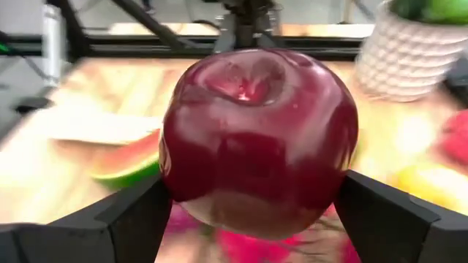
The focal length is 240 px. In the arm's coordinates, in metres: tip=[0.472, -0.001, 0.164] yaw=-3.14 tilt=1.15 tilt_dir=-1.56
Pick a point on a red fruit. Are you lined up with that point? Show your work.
Red fruit: at (259, 139)
Where the gripper would land if lowered vertically: (255, 173)
Error right in the image: about -0.002 m
Error up in the image: about -0.016 m (as if seen from straight overhead; perspective puts the point's pixel above the landing spot)
Image right, in the arm's axes = (cos(yaw), sin(yaw)) = (cos(-3.14), sin(-3.14)) = (-1.000, -0.002)
Image up, in the arm's axes = (-sin(yaw), cos(yaw)) = (0.002, -1.000)
Move = error right * image right + error up * image up = -0.002 * (-1.000, -0.002) + (-0.016) * (0.002, -1.000) = (0.002, 0.016) m
New position = tip + move = (0.472, -0.001) + (0.002, 0.016) = (0.474, 0.015) m
Length of the move = sqrt(0.002^2 + 0.016^2) = 0.016 m
Lined up (within 0.02 m)? 0.016 < 0.02, so yes
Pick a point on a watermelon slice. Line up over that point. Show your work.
Watermelon slice: at (129, 164)
Where the gripper would land if lowered vertically: (255, 173)
Error right in the image: about -0.133 m
Error up in the image: about 0.104 m
Image right, in the arm's axes = (cos(yaw), sin(yaw)) = (cos(-3.14), sin(-3.14)) = (-1.000, -0.002)
Image up, in the arm's axes = (-sin(yaw), cos(yaw)) = (0.002, -1.000)
Move = error right * image right + error up * image up = -0.133 * (-1.000, -0.002) + 0.104 * (0.002, -1.000) = (0.133, -0.104) m
New position = tip + move = (0.472, -0.001) + (0.133, -0.104) = (0.605, -0.105) m
Length of the move = sqrt(0.133^2 + (-0.104)^2) = 0.169 m
Lined up already (within 0.02 m)? 0.169 >= 0.02, so no
